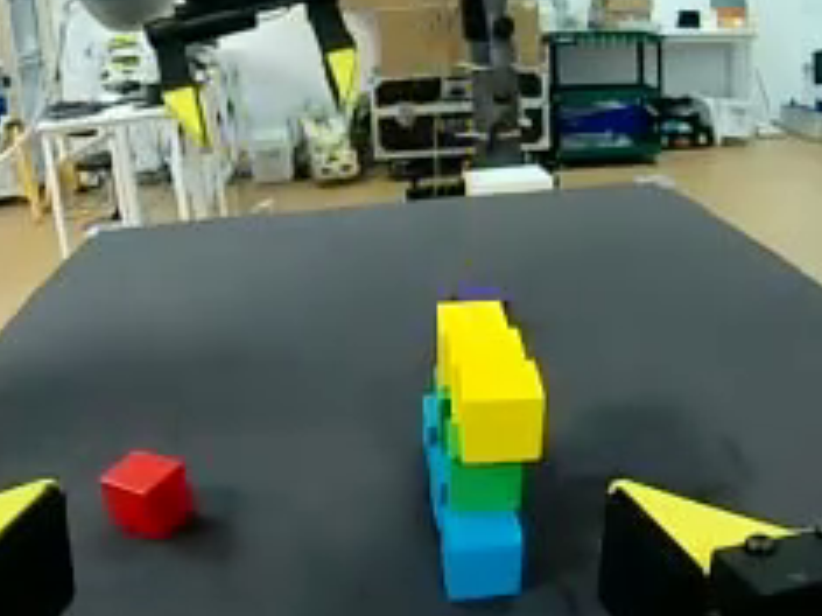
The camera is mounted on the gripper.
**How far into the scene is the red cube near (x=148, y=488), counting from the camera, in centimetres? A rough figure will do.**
It's 32 cm away.

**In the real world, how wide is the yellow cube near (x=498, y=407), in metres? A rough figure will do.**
It measures about 0.03 m.

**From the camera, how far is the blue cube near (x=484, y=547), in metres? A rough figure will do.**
I'd say 0.27 m.

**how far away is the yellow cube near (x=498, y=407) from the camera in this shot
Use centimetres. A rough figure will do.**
Looks like 26 cm.

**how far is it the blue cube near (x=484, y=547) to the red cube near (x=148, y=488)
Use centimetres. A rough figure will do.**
It comes to 15 cm.

